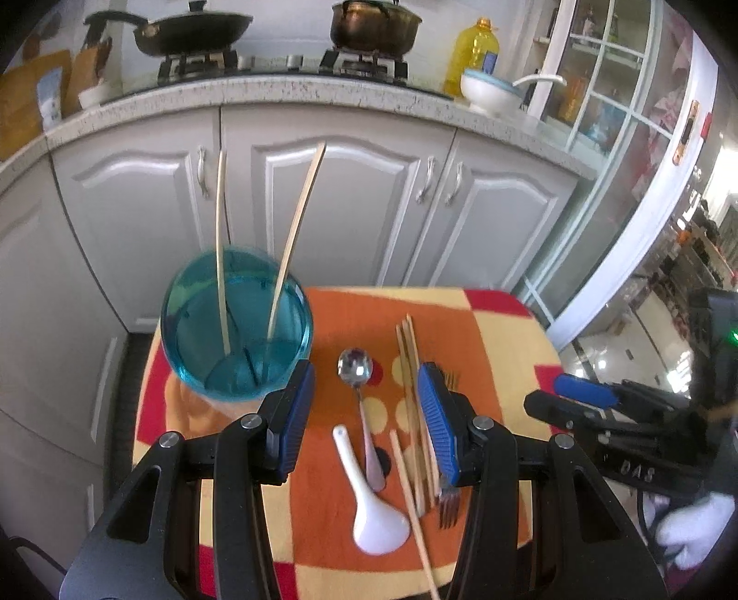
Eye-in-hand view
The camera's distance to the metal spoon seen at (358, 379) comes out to 30.7 centimeters.
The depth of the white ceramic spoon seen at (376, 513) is 21.5 centimeters.
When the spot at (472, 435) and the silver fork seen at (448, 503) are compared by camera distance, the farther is the silver fork seen at (448, 503).
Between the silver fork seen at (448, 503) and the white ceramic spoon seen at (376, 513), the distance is 7.6 centimeters.
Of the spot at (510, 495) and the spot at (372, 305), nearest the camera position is the spot at (510, 495).
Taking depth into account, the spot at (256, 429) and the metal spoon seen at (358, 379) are 23.9 centimeters apart.
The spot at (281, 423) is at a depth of 7.9 centimeters.
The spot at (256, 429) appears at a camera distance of 7.4 centimeters.
